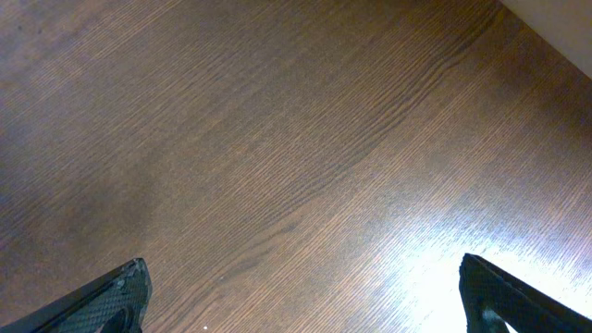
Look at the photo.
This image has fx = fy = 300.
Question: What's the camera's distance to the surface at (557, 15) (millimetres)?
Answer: 342 millimetres

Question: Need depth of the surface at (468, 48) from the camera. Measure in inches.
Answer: 14.0 inches

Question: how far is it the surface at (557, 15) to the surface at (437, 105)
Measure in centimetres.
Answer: 17.6 centimetres

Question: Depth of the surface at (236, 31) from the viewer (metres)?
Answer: 0.344 metres

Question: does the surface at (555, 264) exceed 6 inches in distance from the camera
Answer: yes

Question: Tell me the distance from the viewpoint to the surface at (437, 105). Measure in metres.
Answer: 0.337 metres

